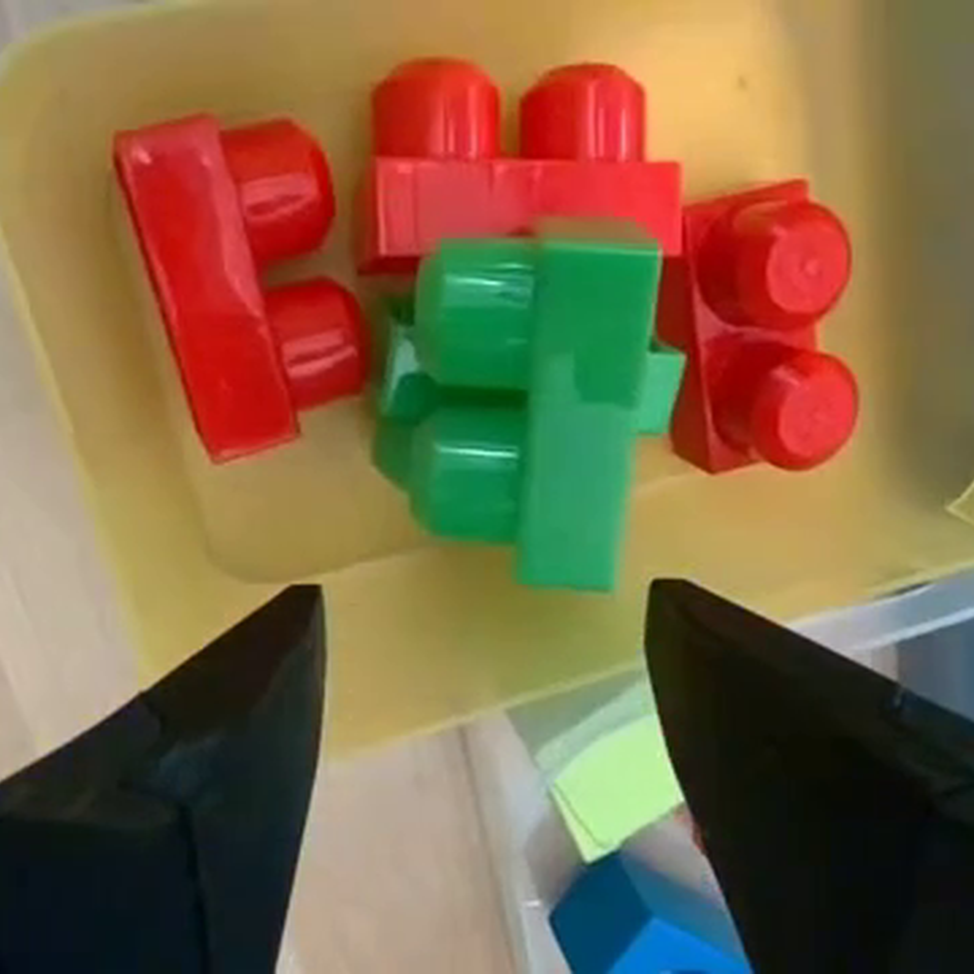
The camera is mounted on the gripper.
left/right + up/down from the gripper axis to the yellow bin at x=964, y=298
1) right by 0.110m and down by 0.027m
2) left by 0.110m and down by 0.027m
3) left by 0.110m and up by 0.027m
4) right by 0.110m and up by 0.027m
4) right by 0.110m and up by 0.027m
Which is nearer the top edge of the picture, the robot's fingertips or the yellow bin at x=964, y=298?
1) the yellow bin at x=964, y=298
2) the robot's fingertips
1) the yellow bin at x=964, y=298
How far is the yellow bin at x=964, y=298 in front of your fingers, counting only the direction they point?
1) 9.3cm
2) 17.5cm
1) 9.3cm
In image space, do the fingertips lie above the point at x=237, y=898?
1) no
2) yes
2) yes
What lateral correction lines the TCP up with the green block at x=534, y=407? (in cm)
Right by 1.3cm.
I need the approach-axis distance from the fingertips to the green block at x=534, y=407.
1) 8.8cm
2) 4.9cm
2) 4.9cm
